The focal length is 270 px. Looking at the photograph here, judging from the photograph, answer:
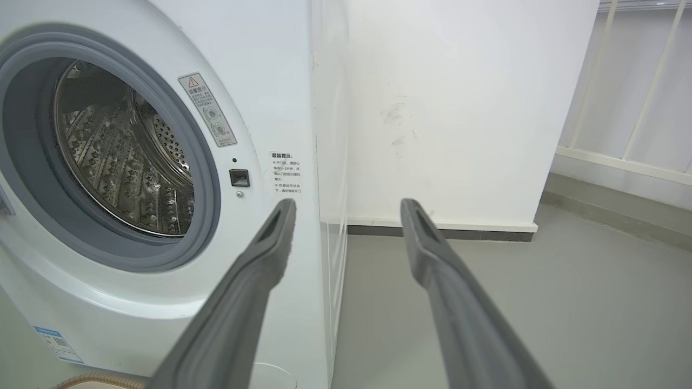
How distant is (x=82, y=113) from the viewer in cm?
52.9

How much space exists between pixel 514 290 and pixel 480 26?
0.757 metres

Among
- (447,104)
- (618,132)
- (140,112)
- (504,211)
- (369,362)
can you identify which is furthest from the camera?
(618,132)

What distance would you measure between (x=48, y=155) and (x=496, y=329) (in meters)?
0.629

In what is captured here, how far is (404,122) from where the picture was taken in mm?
851

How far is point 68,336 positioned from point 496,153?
1172mm

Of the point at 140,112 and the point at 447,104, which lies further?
the point at 447,104

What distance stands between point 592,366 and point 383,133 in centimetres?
78.4

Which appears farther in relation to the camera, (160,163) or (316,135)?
(160,163)

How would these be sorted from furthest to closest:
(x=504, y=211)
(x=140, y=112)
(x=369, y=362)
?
(x=504, y=211) → (x=140, y=112) → (x=369, y=362)

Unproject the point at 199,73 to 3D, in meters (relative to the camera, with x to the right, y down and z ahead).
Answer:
(-0.152, -0.125, 0.276)

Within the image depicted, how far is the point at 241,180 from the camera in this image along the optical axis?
1.077ft

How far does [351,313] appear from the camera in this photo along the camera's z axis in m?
0.723

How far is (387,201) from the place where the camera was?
3.187 feet

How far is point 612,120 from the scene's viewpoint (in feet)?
3.692

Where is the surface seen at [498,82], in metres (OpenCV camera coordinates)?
(0.452, -0.321, 0.770)

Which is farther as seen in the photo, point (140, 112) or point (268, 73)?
point (140, 112)

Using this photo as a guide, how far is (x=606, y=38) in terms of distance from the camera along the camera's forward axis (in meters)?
1.045

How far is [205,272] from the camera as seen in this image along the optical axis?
0.404 m

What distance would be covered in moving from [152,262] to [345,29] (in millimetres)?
561

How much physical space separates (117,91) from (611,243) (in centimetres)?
160.2

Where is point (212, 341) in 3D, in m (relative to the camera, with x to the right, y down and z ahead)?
(-0.031, 0.035, 0.061)

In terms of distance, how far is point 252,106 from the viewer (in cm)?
26.7
